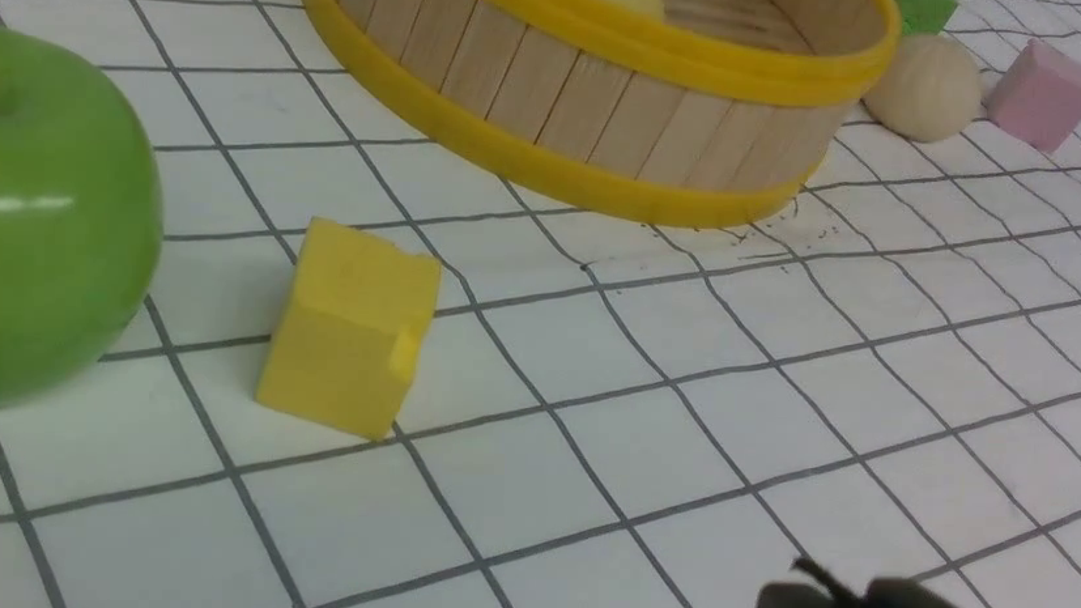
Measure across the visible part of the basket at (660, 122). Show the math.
Real span ≈ 18.9 cm
Edges: (339, 58), (890, 58)
Span in pixels = 890 − 339 = 551 px
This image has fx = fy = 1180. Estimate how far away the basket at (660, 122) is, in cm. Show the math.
Depth = focal length × real span ÷ span in pixels = 1180 × 18.9 ÷ 551 = 40.5 cm
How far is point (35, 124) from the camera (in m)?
0.224
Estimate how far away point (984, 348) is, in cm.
41.5
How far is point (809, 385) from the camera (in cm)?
36.4
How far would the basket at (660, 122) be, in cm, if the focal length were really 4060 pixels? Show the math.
Depth = focal length × real span ÷ span in pixels = 4060 × 18.9 ÷ 551 = 139.3 cm
